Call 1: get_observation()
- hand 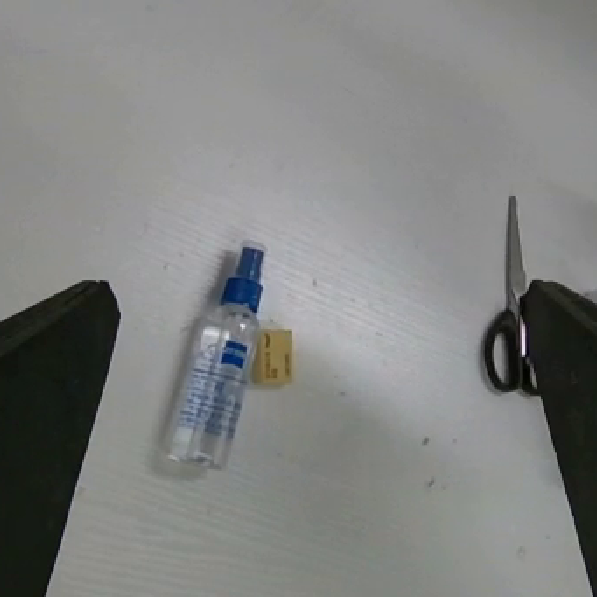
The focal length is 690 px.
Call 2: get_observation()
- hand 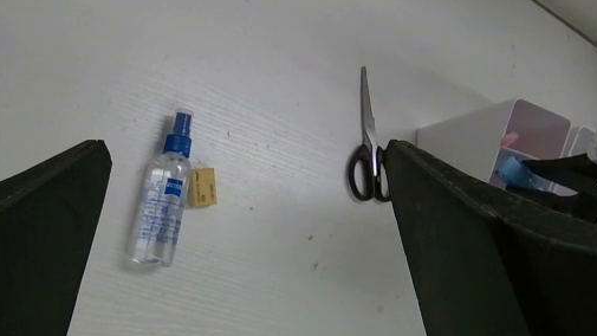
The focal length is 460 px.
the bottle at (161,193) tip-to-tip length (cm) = 13
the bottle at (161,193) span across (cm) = 4
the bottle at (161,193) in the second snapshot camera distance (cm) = 37
